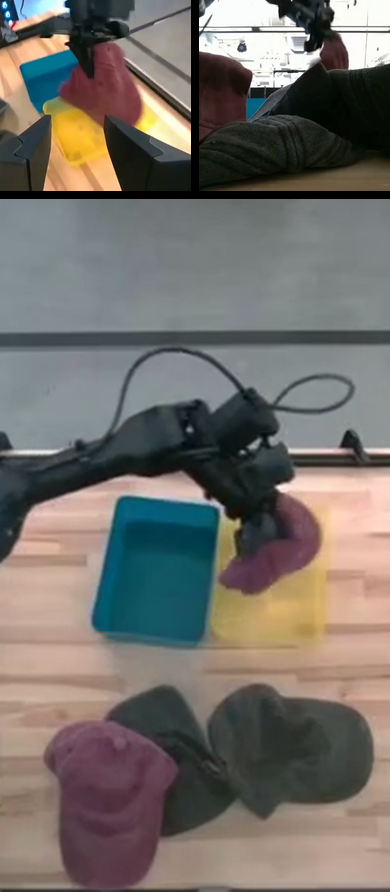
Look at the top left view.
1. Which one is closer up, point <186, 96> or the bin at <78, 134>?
bin at <78, 134>
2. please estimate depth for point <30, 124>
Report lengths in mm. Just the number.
503
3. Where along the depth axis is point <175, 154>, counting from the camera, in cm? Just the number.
6.7
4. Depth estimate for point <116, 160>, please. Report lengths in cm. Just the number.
9.1
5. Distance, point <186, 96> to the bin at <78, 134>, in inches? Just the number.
63.2
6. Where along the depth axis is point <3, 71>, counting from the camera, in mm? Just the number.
635
